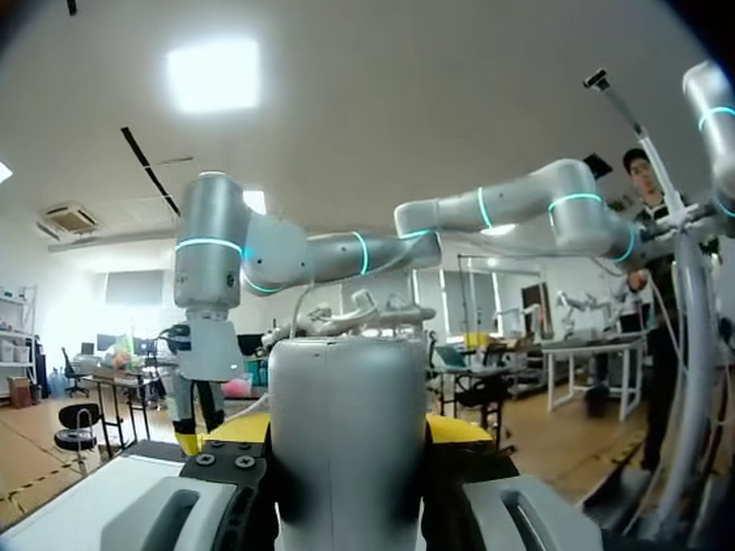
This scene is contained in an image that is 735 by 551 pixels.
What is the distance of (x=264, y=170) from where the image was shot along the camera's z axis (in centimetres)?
246.9

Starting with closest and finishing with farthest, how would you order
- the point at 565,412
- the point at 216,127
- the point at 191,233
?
the point at 191,233 → the point at 216,127 → the point at 565,412

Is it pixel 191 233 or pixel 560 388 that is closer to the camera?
pixel 191 233

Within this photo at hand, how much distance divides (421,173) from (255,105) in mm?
1776

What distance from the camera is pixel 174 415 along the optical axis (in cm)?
25.5

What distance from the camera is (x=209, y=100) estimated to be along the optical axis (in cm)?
140.3

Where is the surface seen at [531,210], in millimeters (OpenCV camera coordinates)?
(334, -139, 483)

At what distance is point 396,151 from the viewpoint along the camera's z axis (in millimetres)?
2392

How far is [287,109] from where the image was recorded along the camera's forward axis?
1751 millimetres

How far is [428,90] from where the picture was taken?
167.1cm

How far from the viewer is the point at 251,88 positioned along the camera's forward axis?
1.428m

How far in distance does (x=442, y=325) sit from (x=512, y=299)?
4.975ft

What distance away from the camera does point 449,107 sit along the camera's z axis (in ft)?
6.009

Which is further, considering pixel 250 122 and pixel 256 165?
pixel 256 165

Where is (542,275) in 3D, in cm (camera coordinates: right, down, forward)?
(353.3, -6.7, 480.9)

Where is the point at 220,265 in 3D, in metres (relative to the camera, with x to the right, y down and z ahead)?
(-0.182, -0.016, 0.310)

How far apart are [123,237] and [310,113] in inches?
136.96

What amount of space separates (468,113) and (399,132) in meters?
0.623

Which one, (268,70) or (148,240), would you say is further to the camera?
(148,240)

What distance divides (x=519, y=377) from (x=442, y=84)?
4147 millimetres

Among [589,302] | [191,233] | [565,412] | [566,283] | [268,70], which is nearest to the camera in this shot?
[191,233]

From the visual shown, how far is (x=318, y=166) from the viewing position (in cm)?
254.2

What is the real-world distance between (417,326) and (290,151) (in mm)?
1848
